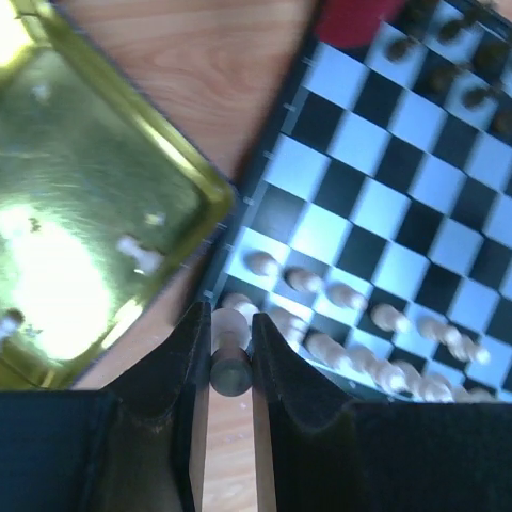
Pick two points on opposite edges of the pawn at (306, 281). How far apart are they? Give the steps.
True span: about 2.4 cm
Edge pixels: (286, 275), (321, 286)
Apparent span = sqrt((321 - 286)^2 + (286 - 275)^2) = 37 px
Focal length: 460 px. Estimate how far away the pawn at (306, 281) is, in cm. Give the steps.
Distance = focal length * true span / apparent span = 460 * 2.4 / 37 = 29.8 cm
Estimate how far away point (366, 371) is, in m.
0.308
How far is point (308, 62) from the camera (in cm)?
29.1
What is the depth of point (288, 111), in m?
0.291
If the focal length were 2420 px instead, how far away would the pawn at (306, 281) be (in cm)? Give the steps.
Distance = focal length * true span / apparent span = 2420 * 2.4 / 37 = 157.0 cm
